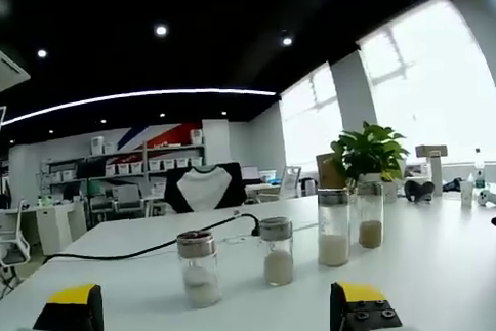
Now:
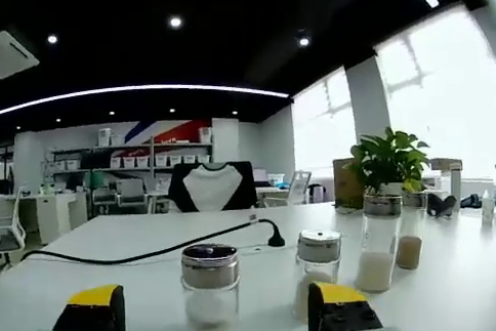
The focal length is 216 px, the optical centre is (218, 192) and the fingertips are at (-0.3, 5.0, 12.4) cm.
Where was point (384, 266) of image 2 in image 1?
[340, 245]
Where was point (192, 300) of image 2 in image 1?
[186, 273]
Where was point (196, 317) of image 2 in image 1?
[188, 281]
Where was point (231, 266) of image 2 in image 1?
[208, 242]
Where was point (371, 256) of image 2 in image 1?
[330, 238]
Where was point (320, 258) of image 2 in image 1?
[276, 238]
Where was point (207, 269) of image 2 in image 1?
[193, 245]
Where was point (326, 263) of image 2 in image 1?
[281, 241]
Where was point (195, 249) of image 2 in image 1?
[185, 234]
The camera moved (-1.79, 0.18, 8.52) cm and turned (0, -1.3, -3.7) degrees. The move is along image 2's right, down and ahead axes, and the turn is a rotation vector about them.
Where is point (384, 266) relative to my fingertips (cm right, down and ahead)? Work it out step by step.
In image 1: (340, 245)
Lens distortion: too large to triangulate
Estimated depth ≈ 19.2 cm
Right of the camera ≈ 20.2 cm
Down from the camera ≈ 9.0 cm
From the fingertips = (right, down, depth) - fingertips = (20.2, 9.0, 19.2) - (-0.3, 5.0, 12.4) = (20.5, 4.0, 6.8) cm
Between the fingers? no
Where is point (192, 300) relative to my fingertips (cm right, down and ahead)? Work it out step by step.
In image 1: (186, 273)
Lens distortion: too large to triangulate
Estimated depth ≈ 14.5 cm
Right of the camera ≈ -2.0 cm
Down from the camera ≈ 8.0 cm
From the fingertips = (right, down, depth) - fingertips = (-2.0, 8.0, 14.5) - (-0.3, 5.0, 12.4) = (-1.7, 3.0, 2.1) cm
Between the fingers? no
